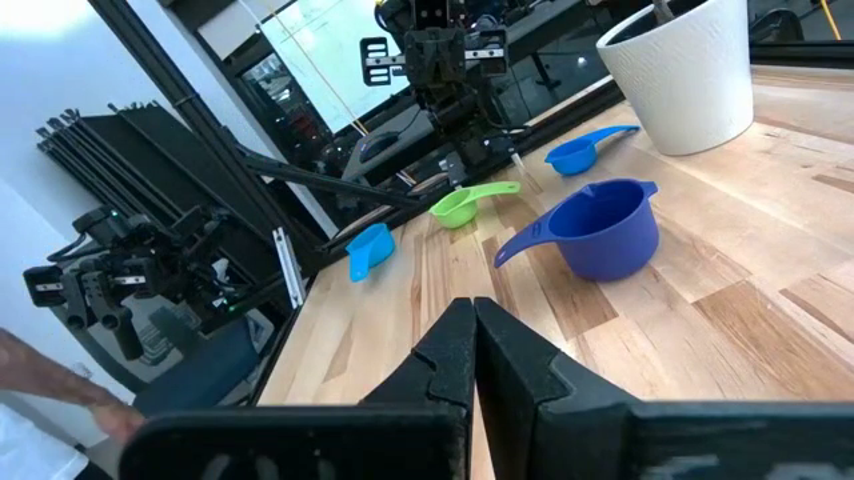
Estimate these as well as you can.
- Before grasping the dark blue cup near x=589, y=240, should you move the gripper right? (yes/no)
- Yes.
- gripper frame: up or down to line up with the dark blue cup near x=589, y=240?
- Down.
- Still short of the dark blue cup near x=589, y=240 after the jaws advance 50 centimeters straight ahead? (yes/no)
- No.
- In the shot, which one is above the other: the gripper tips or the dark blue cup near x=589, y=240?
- The dark blue cup near x=589, y=240.
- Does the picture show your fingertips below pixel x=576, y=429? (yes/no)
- No.
